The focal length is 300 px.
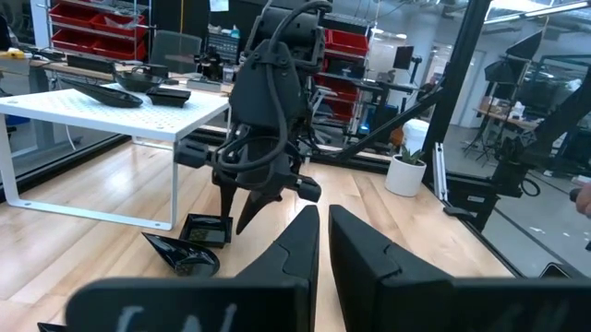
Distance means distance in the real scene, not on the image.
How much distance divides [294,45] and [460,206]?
2.257 feet

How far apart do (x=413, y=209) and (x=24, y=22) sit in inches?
157.24

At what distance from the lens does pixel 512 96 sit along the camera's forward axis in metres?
3.03

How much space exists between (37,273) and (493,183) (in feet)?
3.11

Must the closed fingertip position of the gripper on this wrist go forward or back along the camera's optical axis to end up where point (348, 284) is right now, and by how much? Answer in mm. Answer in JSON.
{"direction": "back", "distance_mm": 30}

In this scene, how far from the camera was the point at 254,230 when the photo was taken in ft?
1.43

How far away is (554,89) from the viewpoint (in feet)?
9.73

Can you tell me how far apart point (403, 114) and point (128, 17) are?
3475 mm

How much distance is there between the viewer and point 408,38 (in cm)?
342.9

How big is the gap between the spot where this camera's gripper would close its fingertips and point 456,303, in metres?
0.07

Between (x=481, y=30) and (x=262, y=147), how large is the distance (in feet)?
2.16

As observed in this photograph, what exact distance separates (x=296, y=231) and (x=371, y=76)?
11.536ft

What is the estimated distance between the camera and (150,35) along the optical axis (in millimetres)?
3314

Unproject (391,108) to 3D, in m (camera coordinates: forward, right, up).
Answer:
(3.305, 1.040, 0.676)

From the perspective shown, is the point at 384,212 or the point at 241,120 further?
the point at 384,212

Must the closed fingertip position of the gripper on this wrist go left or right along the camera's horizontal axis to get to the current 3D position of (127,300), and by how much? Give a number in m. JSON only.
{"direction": "left", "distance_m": 0.030}

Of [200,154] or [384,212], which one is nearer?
[200,154]

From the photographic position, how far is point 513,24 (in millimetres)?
3270

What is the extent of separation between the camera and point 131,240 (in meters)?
0.37

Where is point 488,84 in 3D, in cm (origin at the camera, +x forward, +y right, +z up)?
(325.6, 209.8, 93.5)

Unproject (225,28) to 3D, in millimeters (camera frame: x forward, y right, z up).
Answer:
(3500, -851, 1663)

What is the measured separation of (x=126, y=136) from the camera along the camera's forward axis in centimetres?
67.8

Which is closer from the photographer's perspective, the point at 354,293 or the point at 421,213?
the point at 354,293

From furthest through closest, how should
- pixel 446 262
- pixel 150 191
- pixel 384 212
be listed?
pixel 384 212
pixel 150 191
pixel 446 262

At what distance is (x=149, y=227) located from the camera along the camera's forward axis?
0.40m

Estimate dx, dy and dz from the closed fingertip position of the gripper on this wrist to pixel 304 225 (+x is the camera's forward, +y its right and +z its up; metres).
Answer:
(-0.023, -0.008, 0.003)

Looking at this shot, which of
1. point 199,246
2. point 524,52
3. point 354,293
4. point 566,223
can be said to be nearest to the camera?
point 354,293
